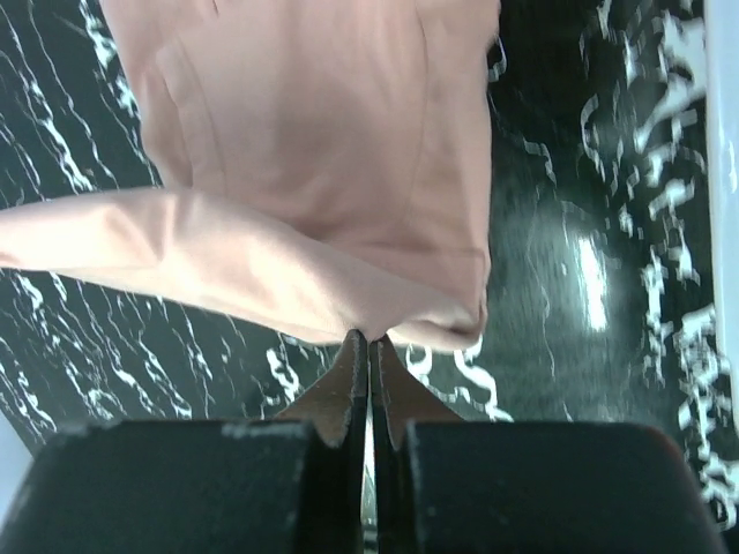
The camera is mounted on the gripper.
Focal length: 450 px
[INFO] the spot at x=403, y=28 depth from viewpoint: 24 cm
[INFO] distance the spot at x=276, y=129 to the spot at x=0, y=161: 31 cm
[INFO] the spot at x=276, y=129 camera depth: 29 cm
